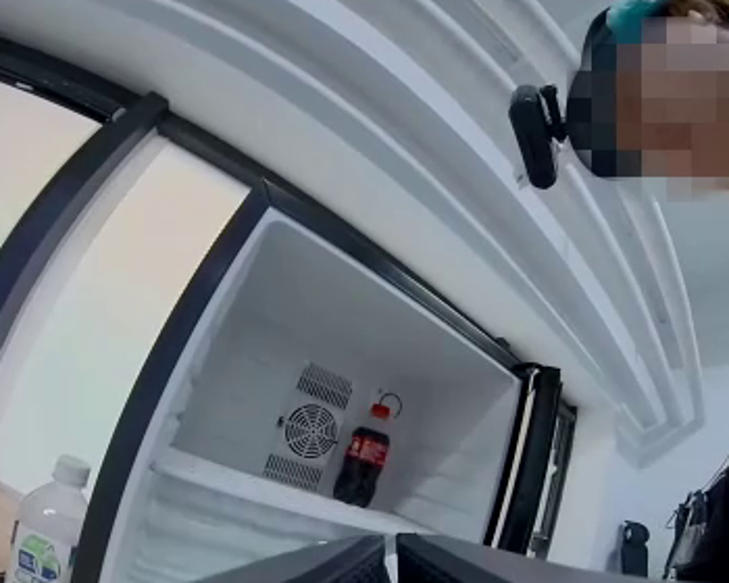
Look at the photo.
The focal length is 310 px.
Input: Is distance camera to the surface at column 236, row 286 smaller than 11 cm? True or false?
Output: false
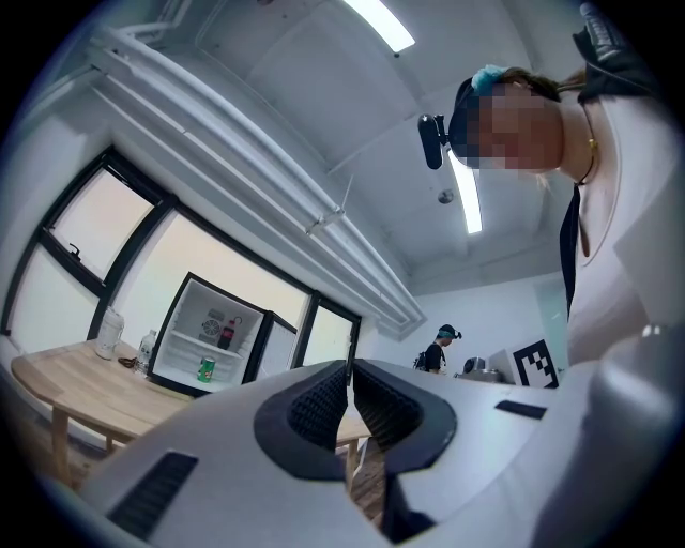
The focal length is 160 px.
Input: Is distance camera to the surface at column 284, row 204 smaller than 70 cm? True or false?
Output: false
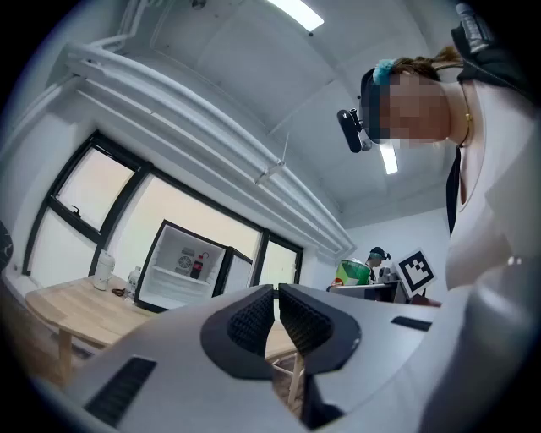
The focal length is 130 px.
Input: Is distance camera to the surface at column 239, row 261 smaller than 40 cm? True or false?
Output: false
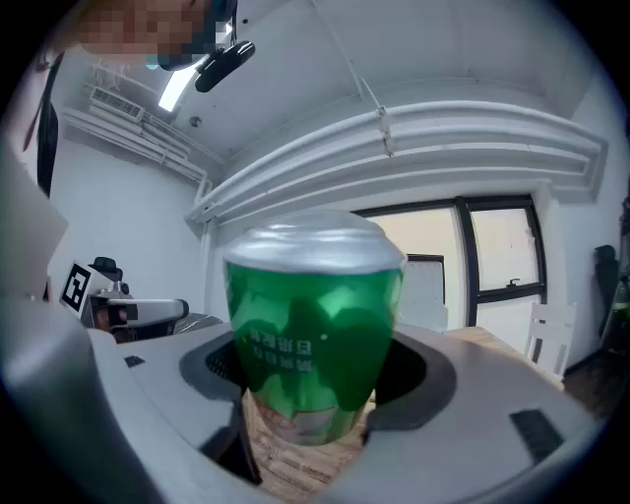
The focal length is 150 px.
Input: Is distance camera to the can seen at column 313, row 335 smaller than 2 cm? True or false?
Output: false
